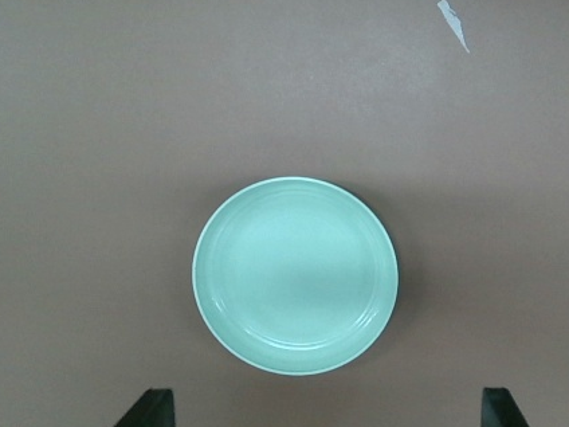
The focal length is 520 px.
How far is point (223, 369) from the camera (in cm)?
54.3
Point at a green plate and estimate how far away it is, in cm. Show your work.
Position in the image: (294, 270)
Edges: (223, 204), (367, 347)
Apparent size = √((367 - 223)² + (347 - 204)²) = 203 px
True size ≈ 19.7 cm
Depth = focal length · true size / apparent size = 520 · 19.7 / 203 = 50.5 cm
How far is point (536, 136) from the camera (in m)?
0.502
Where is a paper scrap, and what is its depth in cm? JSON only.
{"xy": [443, 3], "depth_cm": 48.3}
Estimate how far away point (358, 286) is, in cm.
51.9
